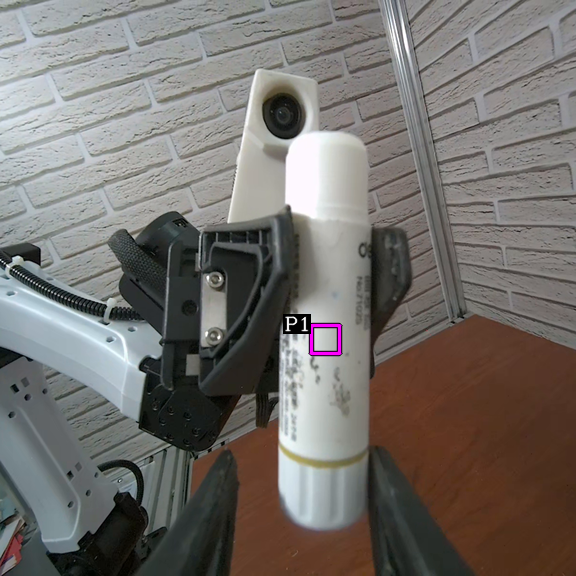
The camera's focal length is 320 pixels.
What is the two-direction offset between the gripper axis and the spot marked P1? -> right by 0.7 cm, then up by 4.0 cm
